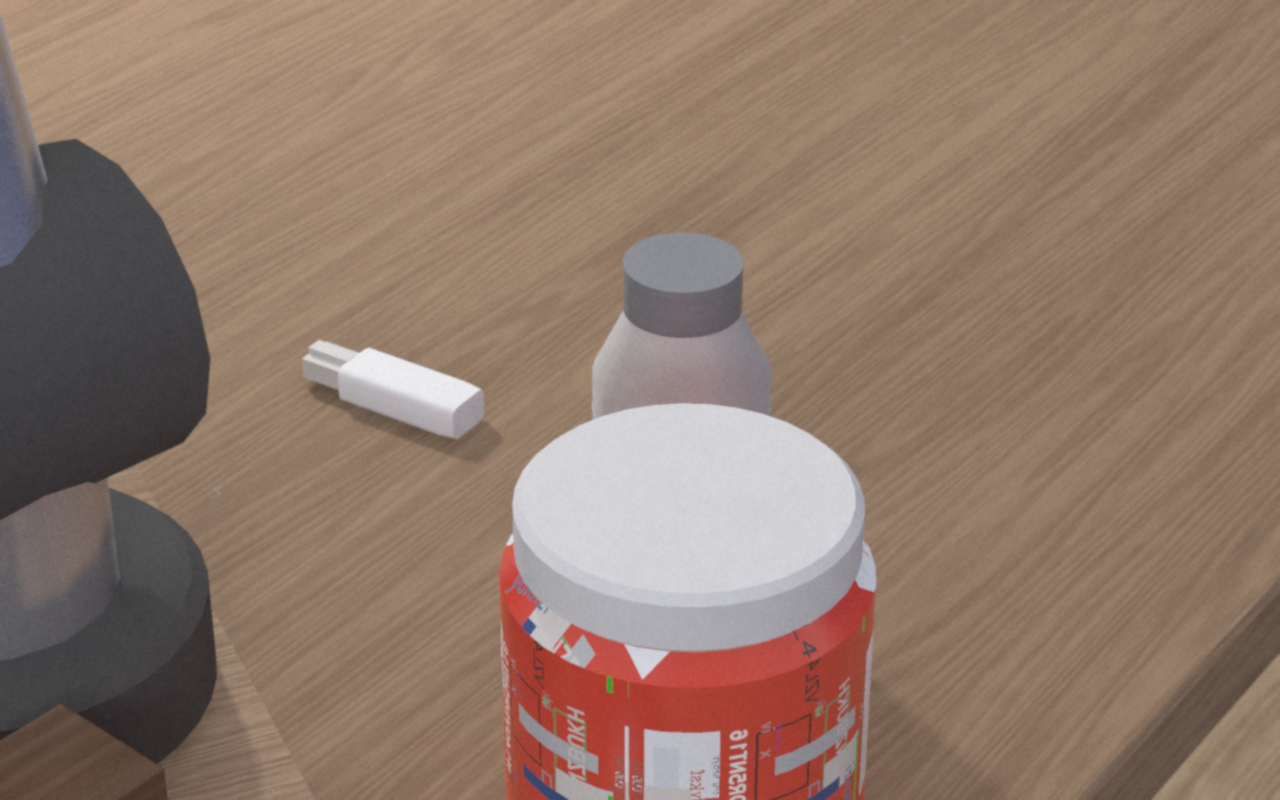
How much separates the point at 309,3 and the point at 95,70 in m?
0.093

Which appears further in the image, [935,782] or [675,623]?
[935,782]

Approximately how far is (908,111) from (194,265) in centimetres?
26.3

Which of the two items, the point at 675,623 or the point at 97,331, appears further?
the point at 97,331

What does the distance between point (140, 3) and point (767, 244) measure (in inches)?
11.71

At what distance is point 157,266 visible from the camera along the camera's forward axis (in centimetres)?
65.3

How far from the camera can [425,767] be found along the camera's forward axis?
0.696 metres

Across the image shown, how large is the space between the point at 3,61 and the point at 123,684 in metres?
0.150

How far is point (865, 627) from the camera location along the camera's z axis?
0.596 meters

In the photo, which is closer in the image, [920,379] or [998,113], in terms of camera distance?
[920,379]

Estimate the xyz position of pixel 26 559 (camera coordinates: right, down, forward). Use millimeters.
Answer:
(-145, 38, 664)

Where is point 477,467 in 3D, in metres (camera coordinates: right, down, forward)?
(-0.047, 0.019, 0.807)

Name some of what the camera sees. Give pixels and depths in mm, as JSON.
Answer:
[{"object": "plug", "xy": [396, 388], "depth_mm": 822}]

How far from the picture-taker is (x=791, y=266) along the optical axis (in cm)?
90.5

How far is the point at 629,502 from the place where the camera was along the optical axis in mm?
593

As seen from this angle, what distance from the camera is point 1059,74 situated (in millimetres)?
1023

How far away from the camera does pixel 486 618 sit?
74.7cm

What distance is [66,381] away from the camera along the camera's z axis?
0.639 meters
